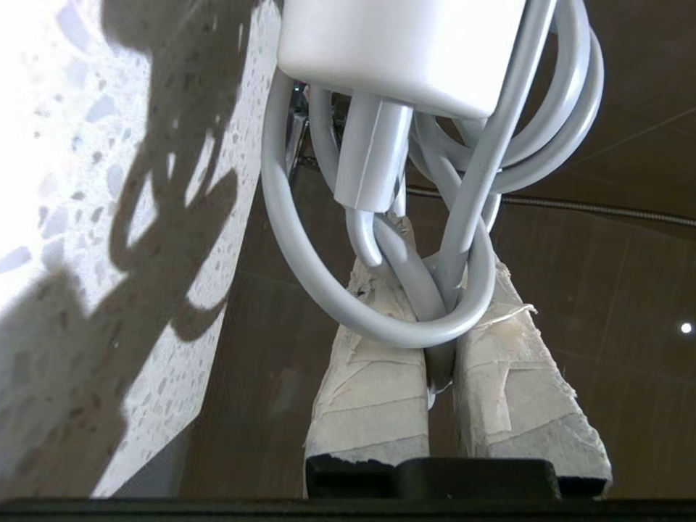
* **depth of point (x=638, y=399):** 39 in.
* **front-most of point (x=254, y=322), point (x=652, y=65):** Point (x=652, y=65).
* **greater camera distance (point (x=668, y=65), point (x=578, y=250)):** Point (x=578, y=250).
